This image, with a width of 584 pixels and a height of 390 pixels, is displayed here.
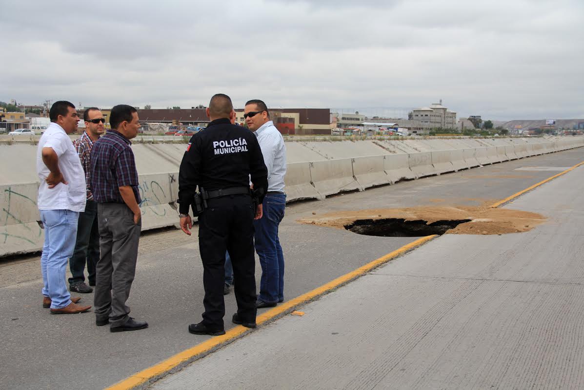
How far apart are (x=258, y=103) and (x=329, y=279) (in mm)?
2295

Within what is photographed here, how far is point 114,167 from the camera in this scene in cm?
517

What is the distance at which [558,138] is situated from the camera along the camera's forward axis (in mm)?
75562

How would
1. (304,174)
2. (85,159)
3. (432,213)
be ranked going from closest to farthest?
1. (85,159)
2. (432,213)
3. (304,174)

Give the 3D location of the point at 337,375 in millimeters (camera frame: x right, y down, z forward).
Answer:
(327, 1286, 4129)

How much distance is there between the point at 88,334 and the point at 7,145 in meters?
14.9

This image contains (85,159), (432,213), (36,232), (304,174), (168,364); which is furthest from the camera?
(304,174)

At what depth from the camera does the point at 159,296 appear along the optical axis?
622cm

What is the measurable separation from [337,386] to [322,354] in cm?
57

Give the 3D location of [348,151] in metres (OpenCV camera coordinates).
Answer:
(3.31, -2.58, 34.16)

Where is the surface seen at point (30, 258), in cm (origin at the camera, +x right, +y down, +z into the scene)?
(-371, 90, 823)

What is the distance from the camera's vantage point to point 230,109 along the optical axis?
5.03m

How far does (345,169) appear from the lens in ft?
55.8

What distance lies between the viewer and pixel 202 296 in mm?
6207

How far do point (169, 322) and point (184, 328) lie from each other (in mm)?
255

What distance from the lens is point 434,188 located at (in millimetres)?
17688

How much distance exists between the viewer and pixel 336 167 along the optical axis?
16547mm

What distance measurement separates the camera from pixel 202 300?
6.15m

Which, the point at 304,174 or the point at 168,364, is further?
the point at 304,174

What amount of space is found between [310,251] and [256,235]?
114 inches

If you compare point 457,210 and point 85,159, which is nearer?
point 85,159

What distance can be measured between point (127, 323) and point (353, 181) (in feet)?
41.2
